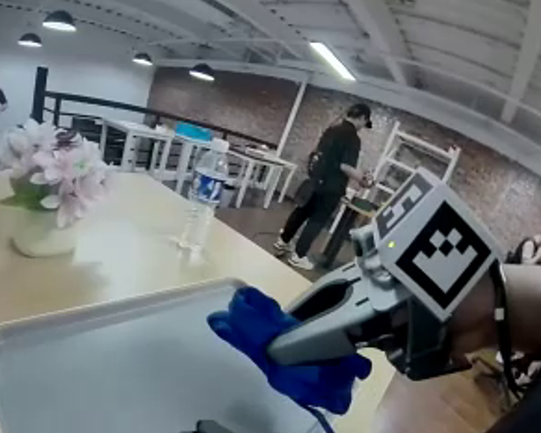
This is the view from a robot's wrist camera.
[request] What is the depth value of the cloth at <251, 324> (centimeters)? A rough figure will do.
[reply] 23 cm from the camera.
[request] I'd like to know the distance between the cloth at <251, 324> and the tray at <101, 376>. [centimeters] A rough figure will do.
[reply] About 16 cm.
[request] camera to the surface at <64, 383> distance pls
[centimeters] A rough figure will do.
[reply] I'd estimate 18 cm.
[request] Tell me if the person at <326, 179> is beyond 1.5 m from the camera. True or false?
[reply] True.
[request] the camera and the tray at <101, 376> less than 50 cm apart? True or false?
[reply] True.
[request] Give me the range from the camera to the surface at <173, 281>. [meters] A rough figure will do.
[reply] Its depth is about 0.43 m.
